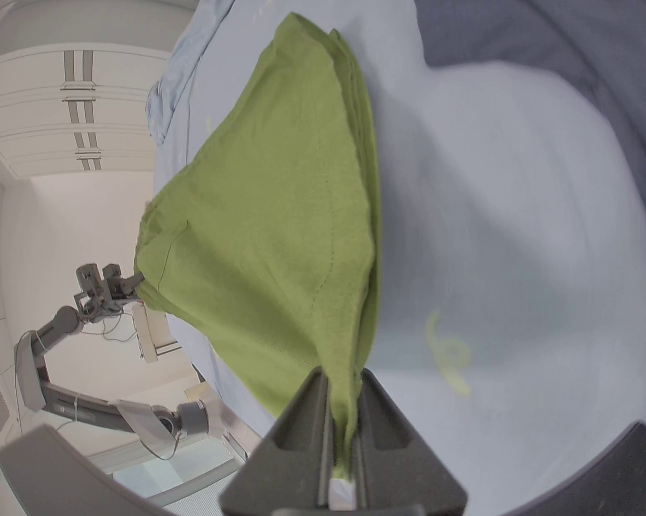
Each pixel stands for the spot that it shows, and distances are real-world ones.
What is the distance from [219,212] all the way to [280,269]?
12.9 cm

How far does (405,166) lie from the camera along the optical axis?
0.347ft

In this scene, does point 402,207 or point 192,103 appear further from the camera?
point 192,103

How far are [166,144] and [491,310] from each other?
105.1cm

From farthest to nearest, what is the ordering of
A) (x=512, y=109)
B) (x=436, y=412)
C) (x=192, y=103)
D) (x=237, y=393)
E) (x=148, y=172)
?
(x=148, y=172) → (x=192, y=103) → (x=237, y=393) → (x=436, y=412) → (x=512, y=109)

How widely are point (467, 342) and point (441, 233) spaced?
5.8cm

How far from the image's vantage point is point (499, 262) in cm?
7.9

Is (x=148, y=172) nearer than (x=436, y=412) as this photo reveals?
No

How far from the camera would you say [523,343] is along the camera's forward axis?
0.233 ft

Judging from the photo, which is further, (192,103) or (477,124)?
(192,103)

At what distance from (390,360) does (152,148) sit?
2383 mm

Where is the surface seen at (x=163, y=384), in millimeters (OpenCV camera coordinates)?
(-2404, 1861, 2461)

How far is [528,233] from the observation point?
0.068 meters

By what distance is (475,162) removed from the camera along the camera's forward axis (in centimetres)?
8.1

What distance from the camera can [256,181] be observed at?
183 millimetres

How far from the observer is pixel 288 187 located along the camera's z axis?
0.154 meters

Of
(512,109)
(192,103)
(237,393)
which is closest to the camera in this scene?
(512,109)

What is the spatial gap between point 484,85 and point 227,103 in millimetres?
323

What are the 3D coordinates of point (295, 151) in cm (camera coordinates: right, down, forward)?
(-2.0, -7.7, 14.6)

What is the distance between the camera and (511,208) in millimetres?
73

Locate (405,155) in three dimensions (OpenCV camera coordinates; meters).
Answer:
(0.044, -0.056, 0.105)

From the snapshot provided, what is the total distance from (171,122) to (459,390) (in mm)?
1015

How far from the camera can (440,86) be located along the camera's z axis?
0.276 feet
